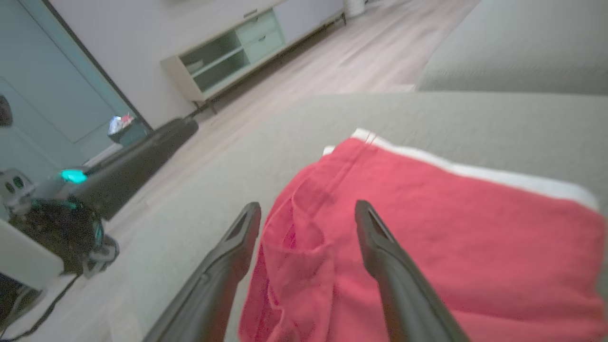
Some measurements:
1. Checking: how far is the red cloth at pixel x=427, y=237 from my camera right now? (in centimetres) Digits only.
12.1
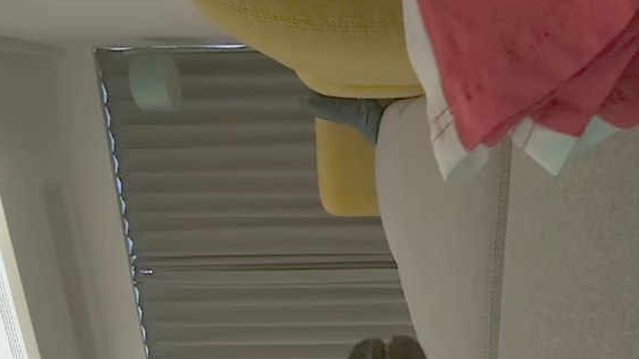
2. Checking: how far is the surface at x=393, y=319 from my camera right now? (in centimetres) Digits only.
395.8
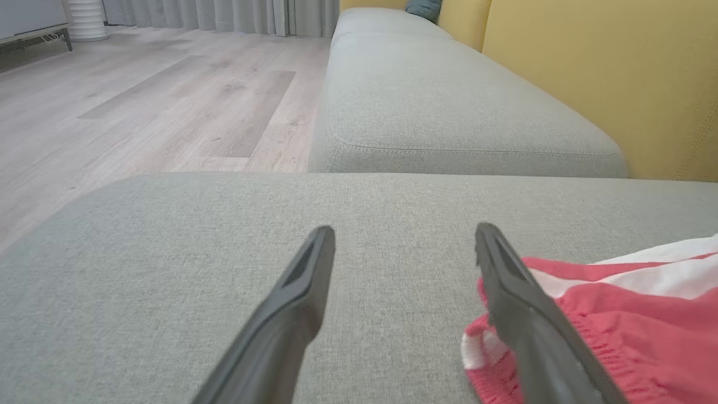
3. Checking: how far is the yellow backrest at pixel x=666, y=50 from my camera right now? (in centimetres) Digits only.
55.0
